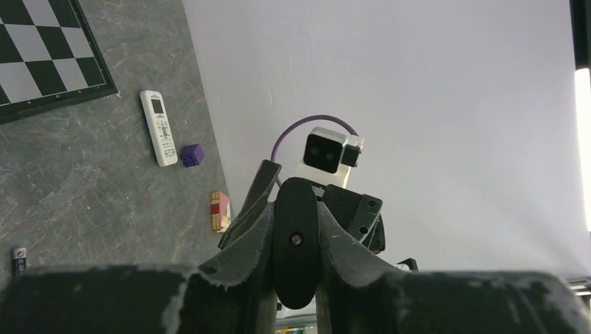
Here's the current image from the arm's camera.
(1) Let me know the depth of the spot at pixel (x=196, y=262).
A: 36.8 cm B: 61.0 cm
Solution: B
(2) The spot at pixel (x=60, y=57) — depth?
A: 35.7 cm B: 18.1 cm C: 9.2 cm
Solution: A
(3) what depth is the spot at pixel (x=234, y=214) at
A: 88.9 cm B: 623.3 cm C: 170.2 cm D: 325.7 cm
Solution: A
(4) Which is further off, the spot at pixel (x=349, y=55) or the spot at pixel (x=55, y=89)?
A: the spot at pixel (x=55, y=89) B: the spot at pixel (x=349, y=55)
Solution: B
